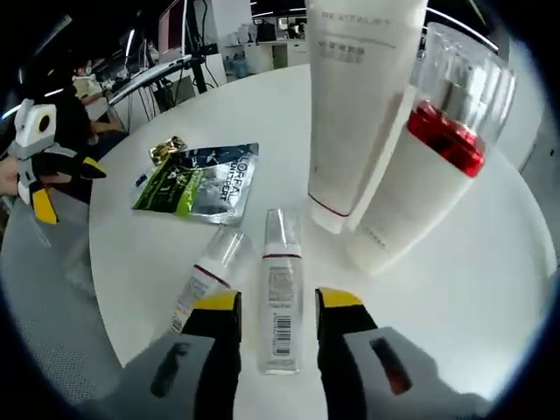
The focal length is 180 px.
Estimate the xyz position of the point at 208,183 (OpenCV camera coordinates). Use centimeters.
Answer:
(-8.1, -3.0, 20.2)

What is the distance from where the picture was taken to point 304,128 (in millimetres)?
264

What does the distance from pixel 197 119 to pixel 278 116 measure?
0.568ft

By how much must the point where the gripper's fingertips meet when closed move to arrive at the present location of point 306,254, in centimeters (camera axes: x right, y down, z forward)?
(1.2, -1.7, 2.2)

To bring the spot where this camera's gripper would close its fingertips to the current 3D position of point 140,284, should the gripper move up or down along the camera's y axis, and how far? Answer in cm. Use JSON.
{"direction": "down", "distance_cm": 2.1}

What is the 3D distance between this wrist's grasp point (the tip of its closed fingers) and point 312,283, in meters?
0.018

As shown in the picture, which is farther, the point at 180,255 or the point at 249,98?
the point at 249,98

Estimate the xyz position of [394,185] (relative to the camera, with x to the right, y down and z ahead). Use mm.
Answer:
(54, -11, 73)

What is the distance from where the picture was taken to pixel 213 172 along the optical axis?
0.211m

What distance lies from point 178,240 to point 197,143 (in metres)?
0.172

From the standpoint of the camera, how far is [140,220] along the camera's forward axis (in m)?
0.181

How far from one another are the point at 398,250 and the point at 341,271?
0.055 metres

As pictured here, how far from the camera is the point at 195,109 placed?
0.358 metres

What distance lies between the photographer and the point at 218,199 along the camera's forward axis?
187mm

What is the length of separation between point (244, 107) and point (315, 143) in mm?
293

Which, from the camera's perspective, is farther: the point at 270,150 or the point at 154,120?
the point at 154,120

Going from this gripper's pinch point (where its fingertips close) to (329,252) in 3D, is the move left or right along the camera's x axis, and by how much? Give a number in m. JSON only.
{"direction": "right", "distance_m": 0.032}

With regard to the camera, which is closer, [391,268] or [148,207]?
[391,268]

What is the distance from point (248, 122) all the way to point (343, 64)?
0.829 ft

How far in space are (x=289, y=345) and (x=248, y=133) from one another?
0.886 ft

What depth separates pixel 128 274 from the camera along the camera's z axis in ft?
0.461

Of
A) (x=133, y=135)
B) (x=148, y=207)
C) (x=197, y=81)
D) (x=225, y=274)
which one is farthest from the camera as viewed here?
(x=197, y=81)

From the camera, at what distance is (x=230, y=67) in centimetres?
271.0

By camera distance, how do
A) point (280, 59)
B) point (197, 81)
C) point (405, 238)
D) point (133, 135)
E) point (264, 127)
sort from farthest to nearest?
point (280, 59), point (197, 81), point (133, 135), point (264, 127), point (405, 238)

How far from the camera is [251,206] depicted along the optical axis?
183 mm

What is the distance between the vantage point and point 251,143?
239 millimetres

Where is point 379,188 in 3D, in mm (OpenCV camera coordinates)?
(53, -11, 86)
